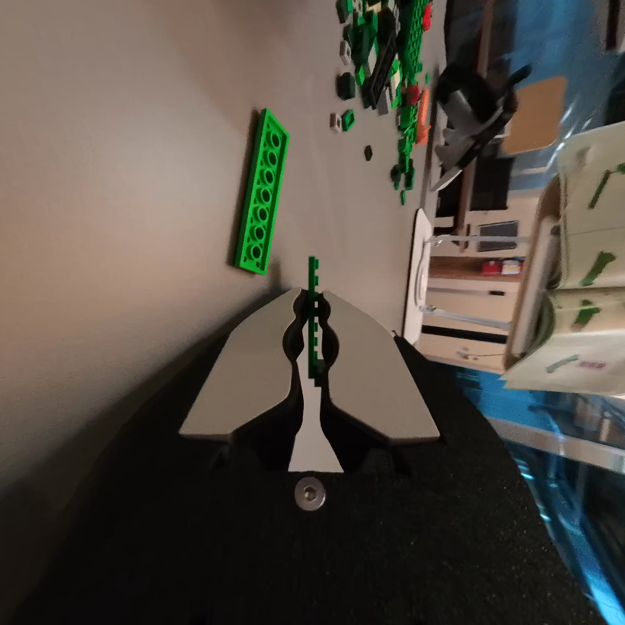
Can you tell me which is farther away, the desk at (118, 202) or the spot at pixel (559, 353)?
the spot at pixel (559, 353)
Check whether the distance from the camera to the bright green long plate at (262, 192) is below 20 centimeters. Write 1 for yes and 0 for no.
1
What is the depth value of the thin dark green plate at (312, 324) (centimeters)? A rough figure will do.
around 13 centimeters
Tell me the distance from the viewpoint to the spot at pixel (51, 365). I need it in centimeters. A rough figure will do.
around 6 centimeters
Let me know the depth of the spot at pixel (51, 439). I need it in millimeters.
around 63 millimeters
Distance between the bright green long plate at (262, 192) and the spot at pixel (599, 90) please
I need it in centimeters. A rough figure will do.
around 478 centimeters
